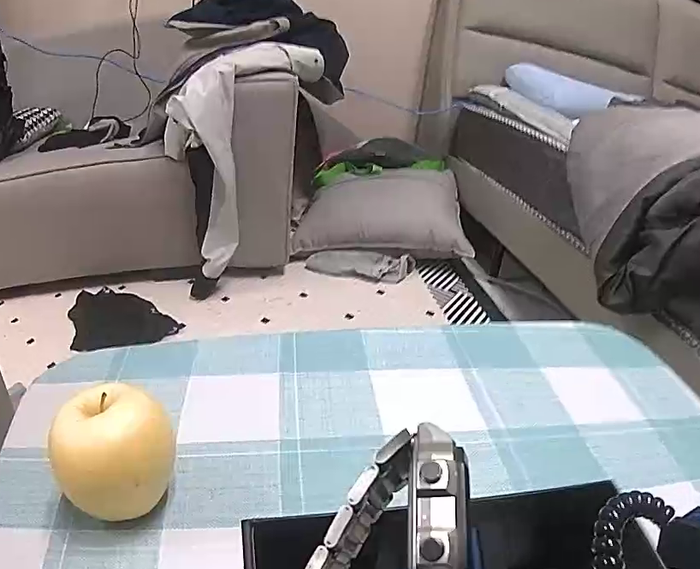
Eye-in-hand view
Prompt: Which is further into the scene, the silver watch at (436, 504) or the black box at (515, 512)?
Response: the black box

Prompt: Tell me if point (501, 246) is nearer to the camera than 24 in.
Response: no

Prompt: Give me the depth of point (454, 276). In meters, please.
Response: 1.412 m

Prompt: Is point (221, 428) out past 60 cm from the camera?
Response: no

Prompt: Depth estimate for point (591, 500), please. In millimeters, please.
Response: 214 mm

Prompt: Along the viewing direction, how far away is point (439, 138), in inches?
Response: 69.0 in

